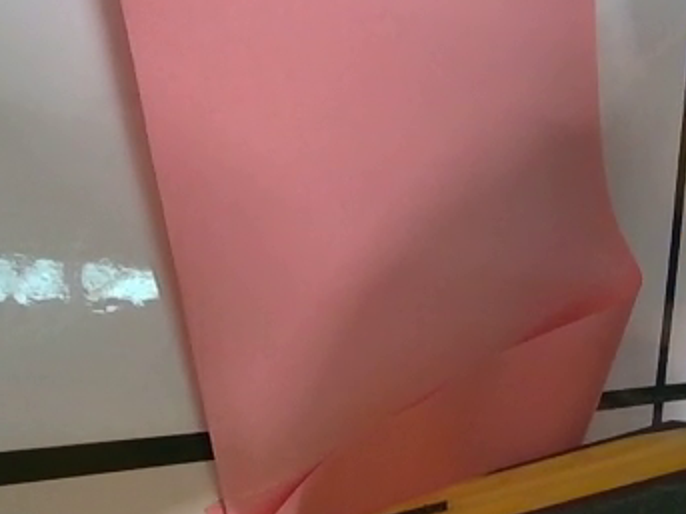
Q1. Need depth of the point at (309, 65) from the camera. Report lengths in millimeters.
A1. Approximately 112 mm

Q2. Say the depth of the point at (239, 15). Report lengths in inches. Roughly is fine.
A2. Approximately 4 in

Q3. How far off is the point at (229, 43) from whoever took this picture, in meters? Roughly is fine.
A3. Approximately 0.10 m

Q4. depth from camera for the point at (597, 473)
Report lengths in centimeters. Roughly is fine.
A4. Approximately 11 cm

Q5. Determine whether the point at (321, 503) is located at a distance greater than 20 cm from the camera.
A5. Nope

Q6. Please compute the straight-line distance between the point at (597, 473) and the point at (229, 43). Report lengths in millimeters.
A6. Approximately 77 mm

